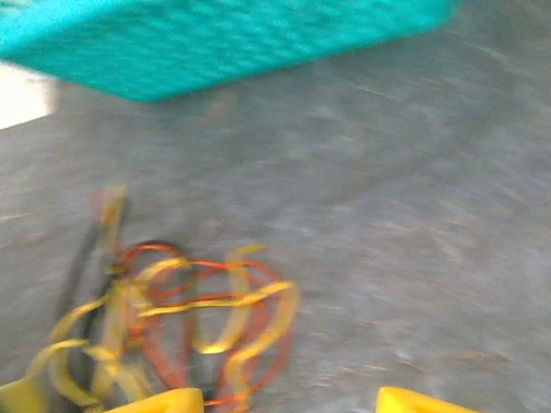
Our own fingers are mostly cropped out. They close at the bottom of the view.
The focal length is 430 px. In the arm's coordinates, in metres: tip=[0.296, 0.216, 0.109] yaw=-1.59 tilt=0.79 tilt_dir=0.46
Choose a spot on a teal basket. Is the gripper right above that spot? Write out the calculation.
Teal basket: at (132, 43)
Where the gripper would land: (387, 377)
Error right in the image ≈ -0.088 m
Error up in the image ≈ 0.141 m
Image right, in the arm's axes = (cos(yaw), sin(yaw)) = (cos(-1.59), sin(-1.59)) = (-0.019, -1.000)
Image up, in the arm's axes = (-sin(yaw), cos(yaw)) = (1.000, -0.019)
Move = error right × image right + error up × image up = -0.088 × (-0.019, -1.000) + 0.141 × (1.000, -0.019) = (0.143, 0.085) m
Goal = tip + move = (0.296, 0.216) + (0.143, 0.085) = (0.439, 0.301) m
Length of the move = √(0.143² + 0.085²) = 0.166 m
Lined up (within 0.02 m)? 0.166 ≥ 0.02, so no
